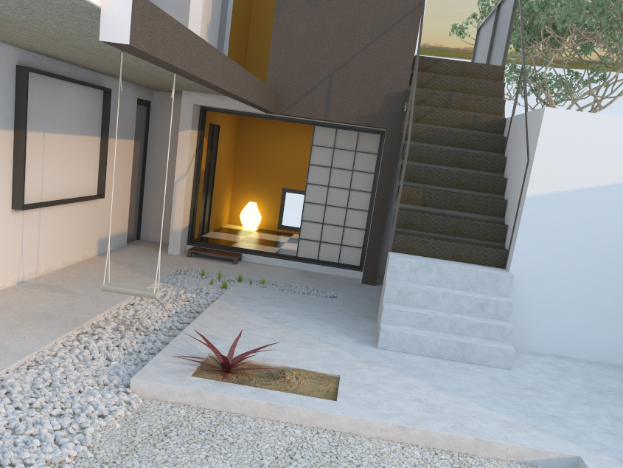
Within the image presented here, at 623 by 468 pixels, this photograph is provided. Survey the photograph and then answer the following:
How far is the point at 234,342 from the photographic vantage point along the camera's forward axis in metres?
4.74

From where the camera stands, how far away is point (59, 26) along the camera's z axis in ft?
13.7

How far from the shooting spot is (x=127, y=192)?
9022mm

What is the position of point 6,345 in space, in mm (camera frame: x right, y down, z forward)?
(-2214, 799, 4592)

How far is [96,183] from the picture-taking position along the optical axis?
26.0 ft

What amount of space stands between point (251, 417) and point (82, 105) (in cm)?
465

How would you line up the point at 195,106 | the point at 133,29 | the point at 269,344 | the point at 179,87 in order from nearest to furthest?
1. the point at 133,29
2. the point at 269,344
3. the point at 179,87
4. the point at 195,106

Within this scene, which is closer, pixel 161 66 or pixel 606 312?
pixel 161 66

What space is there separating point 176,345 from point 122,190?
4.44m

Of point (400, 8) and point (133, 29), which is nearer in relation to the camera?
point (133, 29)

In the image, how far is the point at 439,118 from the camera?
7768 mm

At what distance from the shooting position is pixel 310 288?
7.89 metres

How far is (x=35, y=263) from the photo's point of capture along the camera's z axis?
21.7 ft

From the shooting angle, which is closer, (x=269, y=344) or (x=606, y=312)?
(x=269, y=344)

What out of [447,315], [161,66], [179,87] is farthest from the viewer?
[179,87]

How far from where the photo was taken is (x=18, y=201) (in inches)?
238

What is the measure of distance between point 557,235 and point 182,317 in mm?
3573

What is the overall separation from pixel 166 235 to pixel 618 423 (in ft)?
22.8

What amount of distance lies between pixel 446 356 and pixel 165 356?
244 cm

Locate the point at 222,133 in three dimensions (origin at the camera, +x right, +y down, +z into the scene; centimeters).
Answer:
(-144, -161, 1068)

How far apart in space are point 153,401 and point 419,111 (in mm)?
4978

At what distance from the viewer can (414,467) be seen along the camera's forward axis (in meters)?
3.70

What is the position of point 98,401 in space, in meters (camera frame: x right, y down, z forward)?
(-1.32, 1.03, 3.89)
